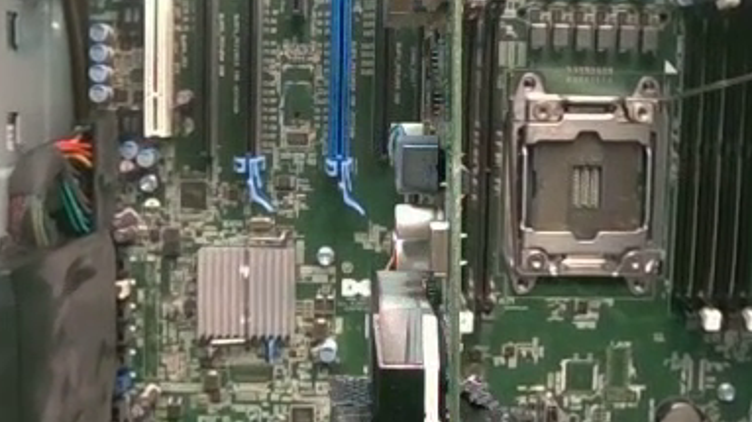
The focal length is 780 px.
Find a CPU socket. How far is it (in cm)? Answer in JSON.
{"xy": [586, 156], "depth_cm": 36.0}
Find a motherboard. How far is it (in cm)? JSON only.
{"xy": [574, 85], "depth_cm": 35.9}
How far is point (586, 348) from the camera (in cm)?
36.9
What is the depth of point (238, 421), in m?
0.367
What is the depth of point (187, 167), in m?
0.357
